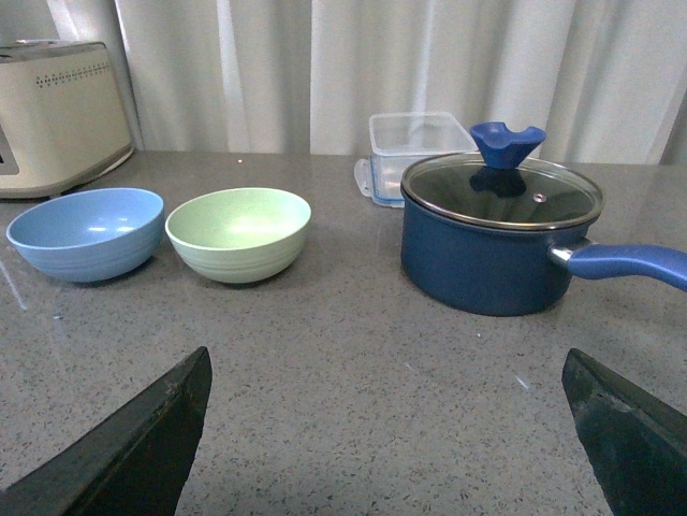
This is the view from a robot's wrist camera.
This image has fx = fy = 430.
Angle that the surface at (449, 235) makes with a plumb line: 4°
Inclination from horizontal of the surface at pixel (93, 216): 57°
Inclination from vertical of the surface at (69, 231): 38°
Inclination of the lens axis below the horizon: 30°
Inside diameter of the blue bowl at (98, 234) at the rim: 12.9cm
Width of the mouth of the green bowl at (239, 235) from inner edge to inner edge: 12.8cm
